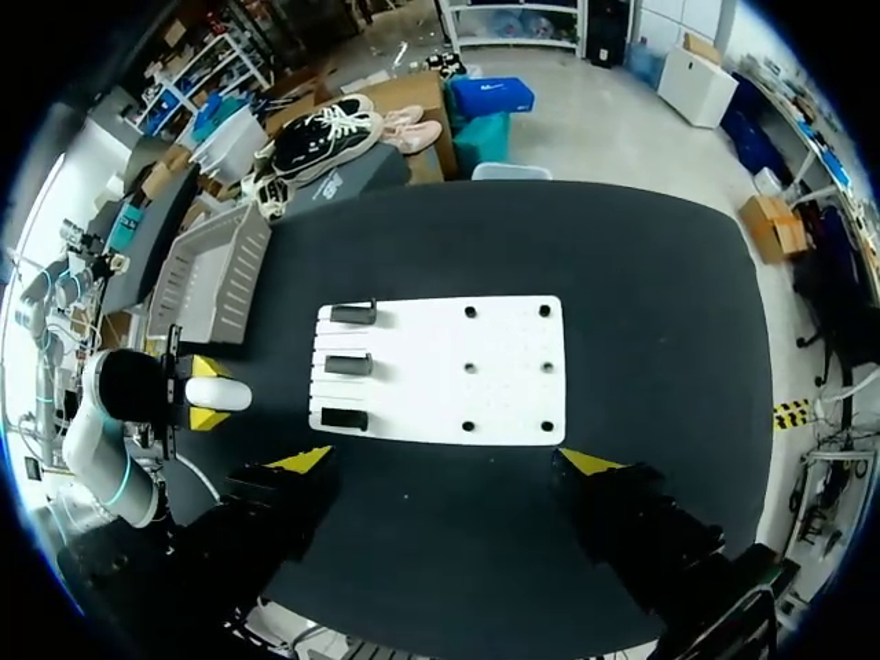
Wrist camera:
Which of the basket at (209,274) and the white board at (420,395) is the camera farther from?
the basket
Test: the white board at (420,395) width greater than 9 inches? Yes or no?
no
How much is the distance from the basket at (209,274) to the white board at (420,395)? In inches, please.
around 21.7 inches
